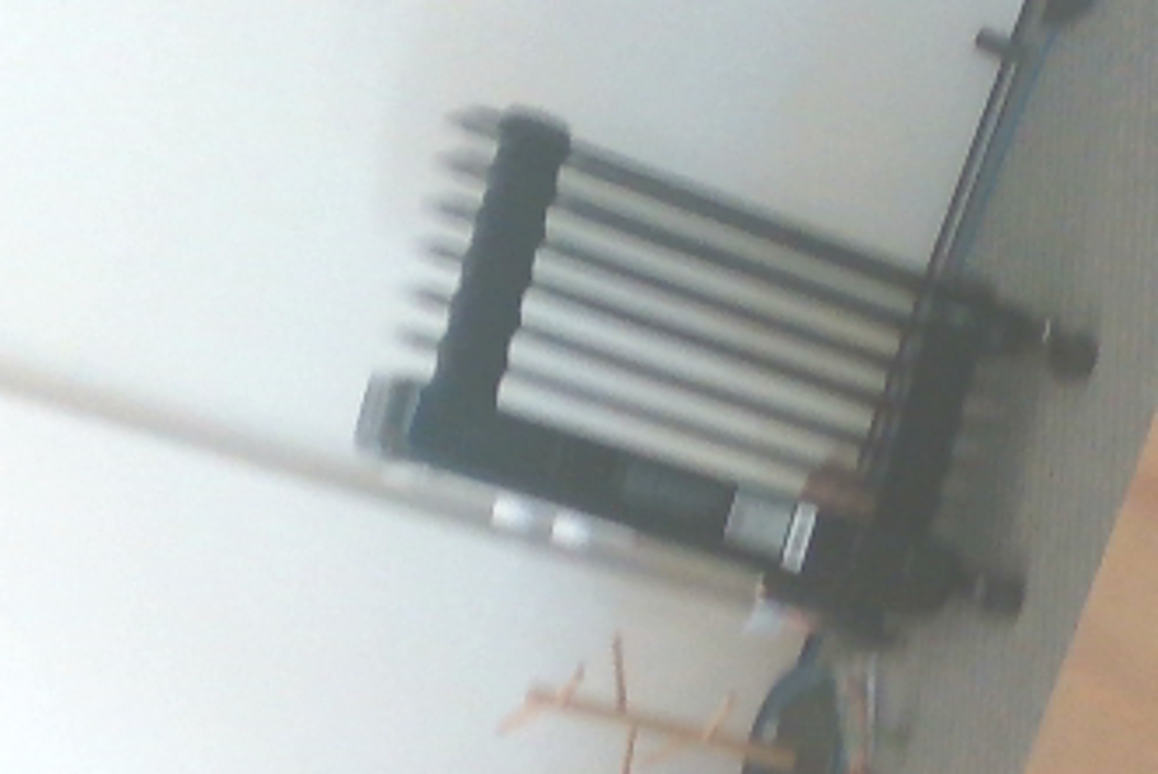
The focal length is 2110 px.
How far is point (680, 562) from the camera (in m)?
2.25
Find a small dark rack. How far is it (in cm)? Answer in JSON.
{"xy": [680, 365], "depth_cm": 200.4}
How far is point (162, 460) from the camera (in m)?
2.08
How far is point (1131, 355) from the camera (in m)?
1.99
